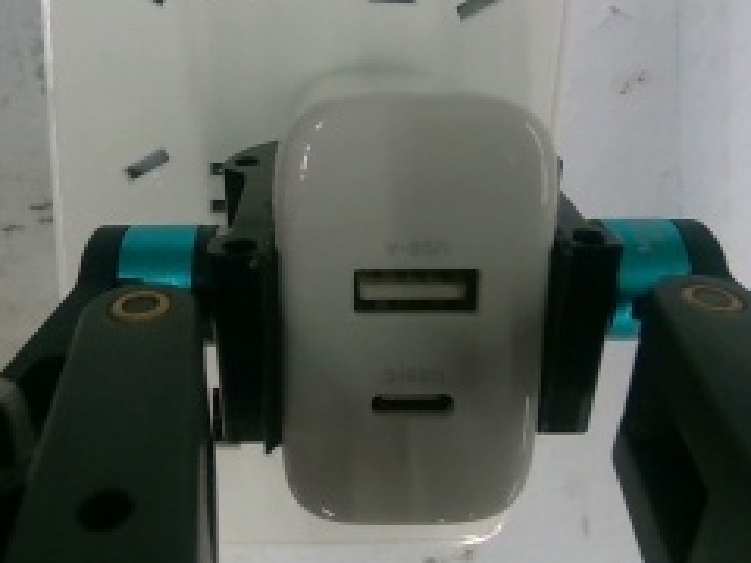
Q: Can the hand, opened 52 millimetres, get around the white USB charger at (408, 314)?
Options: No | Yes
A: Yes
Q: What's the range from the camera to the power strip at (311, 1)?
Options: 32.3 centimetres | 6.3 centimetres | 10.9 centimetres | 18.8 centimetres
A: 10.9 centimetres
